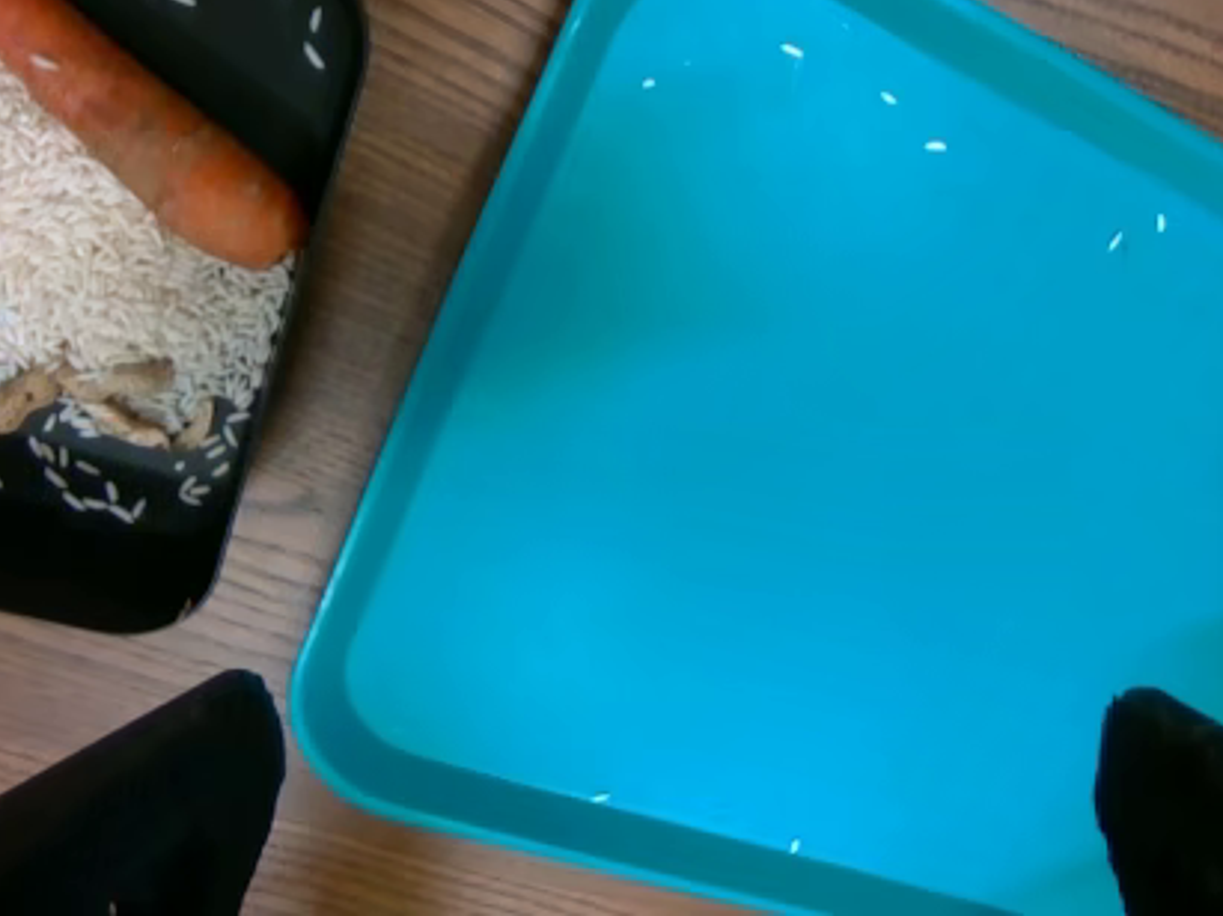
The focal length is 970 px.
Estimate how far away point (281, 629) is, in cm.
30.4
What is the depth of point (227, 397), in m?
0.272
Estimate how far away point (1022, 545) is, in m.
0.338
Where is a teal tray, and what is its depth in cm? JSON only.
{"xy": [944, 423], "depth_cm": 31.7}
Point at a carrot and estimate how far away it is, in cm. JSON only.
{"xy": [218, 197], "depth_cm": 23.2}
